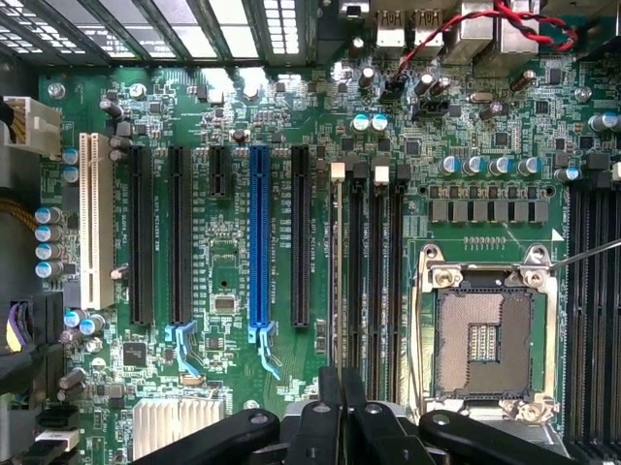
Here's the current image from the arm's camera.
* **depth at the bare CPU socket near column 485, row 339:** 20 cm
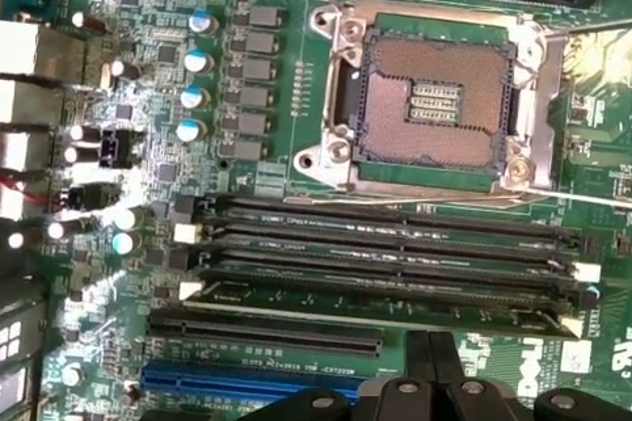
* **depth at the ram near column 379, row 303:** 19 cm
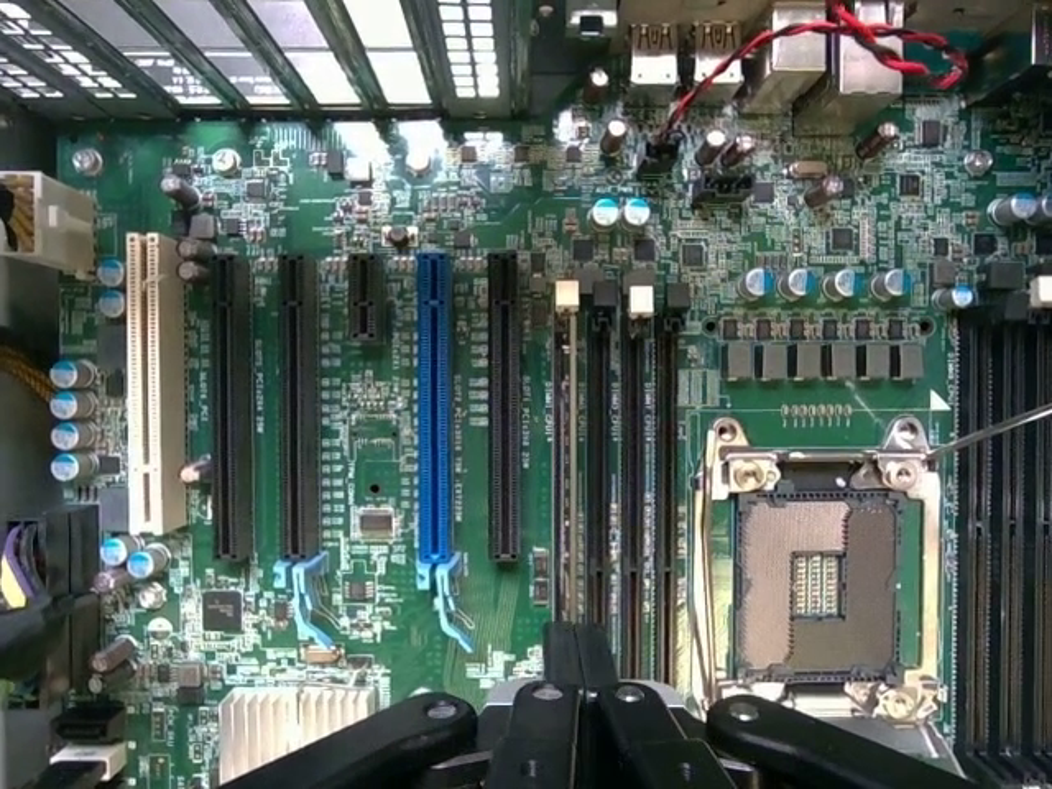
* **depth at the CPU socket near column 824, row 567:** 20 cm
